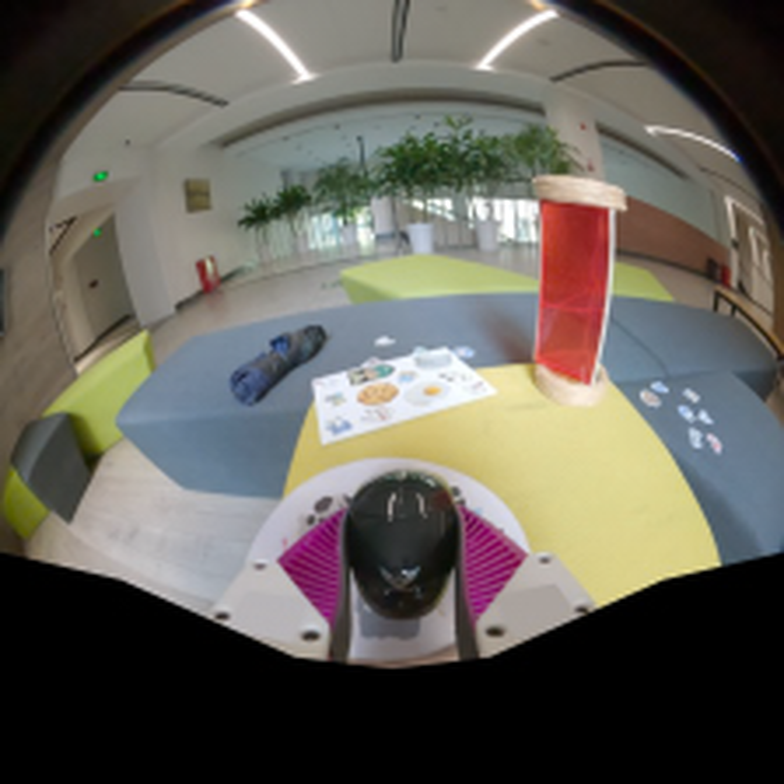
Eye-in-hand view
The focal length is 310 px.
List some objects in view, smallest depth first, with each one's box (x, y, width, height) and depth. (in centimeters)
small sticker: [640, 388, 22, 18], 36.3 cm
white sticker sheet: [312, 346, 185, 98], 38.2 cm
folded blue umbrella: [231, 326, 95, 80], 54.6 cm
lime green bench: [340, 256, 332, 48], 103.9 cm
green potted plant: [374, 133, 74, 123], 292.1 cm
framed wall picture: [186, 178, 24, 36], 352.2 cm
red fire extinguisher box: [196, 256, 24, 38], 410.7 cm
green potted plant: [312, 158, 59, 87], 495.2 cm
green potted plant: [273, 186, 39, 66], 504.0 cm
green potted plant: [238, 196, 42, 66], 506.5 cm

